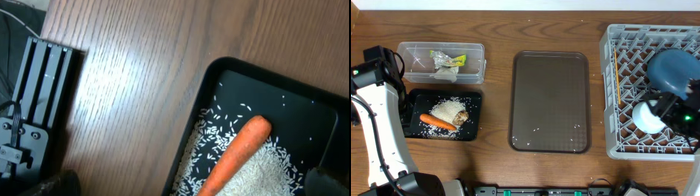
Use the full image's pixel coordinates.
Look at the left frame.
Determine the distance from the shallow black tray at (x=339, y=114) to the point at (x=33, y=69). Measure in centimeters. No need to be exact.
~37 cm.

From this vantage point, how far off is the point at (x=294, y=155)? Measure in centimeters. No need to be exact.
~29 cm.

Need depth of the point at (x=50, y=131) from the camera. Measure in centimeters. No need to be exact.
~30 cm.

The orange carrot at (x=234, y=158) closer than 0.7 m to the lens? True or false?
True.

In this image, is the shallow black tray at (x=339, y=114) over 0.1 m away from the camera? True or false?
True.

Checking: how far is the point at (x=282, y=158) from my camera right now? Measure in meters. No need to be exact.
~0.29 m.

